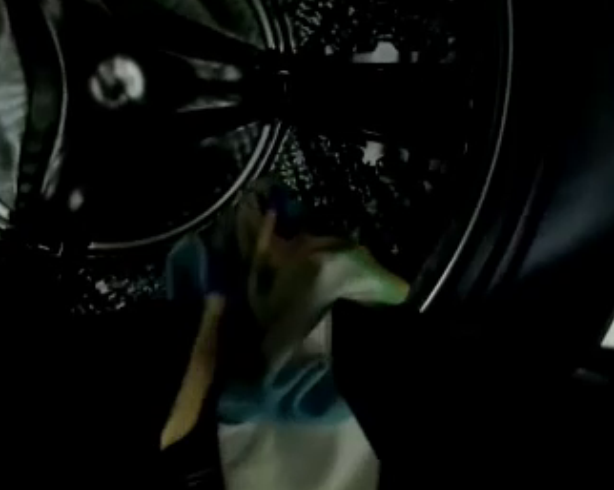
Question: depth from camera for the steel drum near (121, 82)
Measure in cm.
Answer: The camera is 28.9 centimeters from the steel drum near (121, 82).

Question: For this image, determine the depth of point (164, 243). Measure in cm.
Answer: I'd say 41.4 centimeters.

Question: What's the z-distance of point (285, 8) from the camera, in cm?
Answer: It's 31.2 centimeters away.

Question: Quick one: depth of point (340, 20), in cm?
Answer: Point (340, 20) sits about 26.4 centimeters away.

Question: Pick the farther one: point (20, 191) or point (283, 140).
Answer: It would be point (283, 140).

